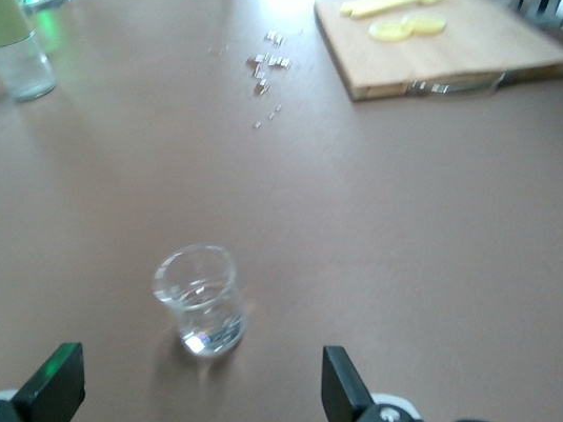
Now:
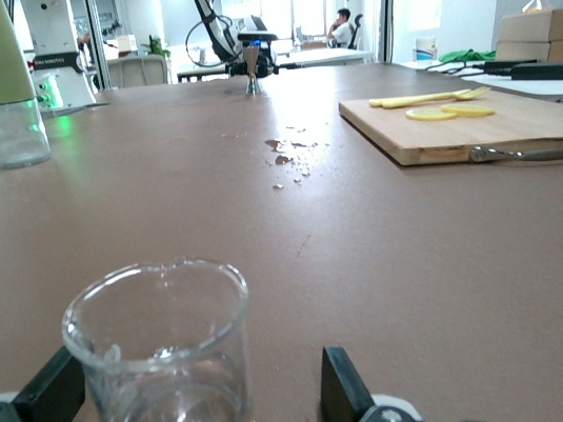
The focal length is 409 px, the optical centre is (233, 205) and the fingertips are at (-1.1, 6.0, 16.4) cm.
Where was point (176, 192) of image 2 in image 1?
[177, 131]
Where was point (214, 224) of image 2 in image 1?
[209, 170]
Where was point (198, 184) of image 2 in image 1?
[193, 122]
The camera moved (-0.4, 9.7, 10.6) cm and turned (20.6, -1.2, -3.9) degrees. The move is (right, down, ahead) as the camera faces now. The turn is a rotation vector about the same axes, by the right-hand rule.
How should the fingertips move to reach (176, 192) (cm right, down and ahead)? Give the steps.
In image 1: (177, 131)
Lens distortion: small
With the camera's turn undone = (177, 131) rotated by (-20.6, 1.2, 3.9) degrees = (186, 276)
Parallax in y = 276 - 192 = 84 px
Pixels from centre = 276 - 205 = 71 px
Depth = (focal length · move down - pixels from centre · move ahead) / parallax = (409 · 9.7 - 71 · 10.6) / 84 = (3967.3 - 752.6) / 84 = 3214.7 / 84 = 38.3 cm
Right of the camera = (x - centre x) · depth / focal length = (176 - 233) · 38.3 / 409 = -5.3 cm
Down from the camera = (y - centre y) · depth / focal length = (192 - 205) · 38.3 / 409 = -1.2 cm
Offset = (right, down, depth) - fingertips = (-5.3, -1.2, 38.3) - (-1.1, 6.0, 16.4) = (-4.2, -7.2, 21.9) cm
Between the fingers? no
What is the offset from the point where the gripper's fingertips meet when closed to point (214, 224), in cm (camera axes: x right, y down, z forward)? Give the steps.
In image 1: (209, 170)
Lens distortion: small
With the camera's turn undone = (209, 170) rotated by (-20.6, 1.2, 3.9) degrees = (214, 319)
Parallax in y = 319 - 224 = 95 px
Pixels from centre = 319 - 205 = 114 px
Depth = (focal length · move down - pixels from centre · move ahead) / parallax = (409 · 9.7 - 114 · 10.6) / 95 = (3967.3 - 1208.4) / 95 = 2758.9 / 95 = 29.0 cm
Right of the camera = (x - centre x) · depth / focal length = (214 - 233) · 29.0 / 409 = -1.3 cm
Down from the camera = (y - centre y) · depth / focal length = (224 - 205) · 29.0 / 409 = 1.3 cm
Offset = (right, down, depth) - fingertips = (-1.3, 1.3, 29.0) - (-1.1, 6.0, 16.4) = (-0.2, -4.7, 12.6) cm
Between the fingers? no
